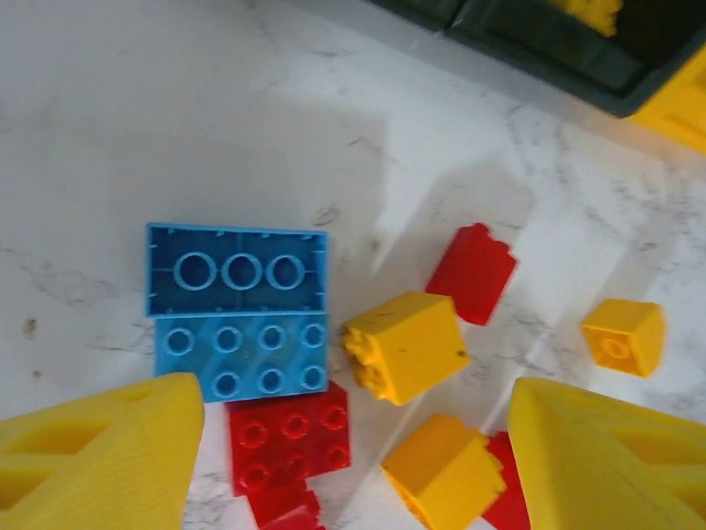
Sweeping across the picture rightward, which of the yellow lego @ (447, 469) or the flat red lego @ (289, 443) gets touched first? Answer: the flat red lego
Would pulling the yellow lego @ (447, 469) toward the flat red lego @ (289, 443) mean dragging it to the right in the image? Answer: no
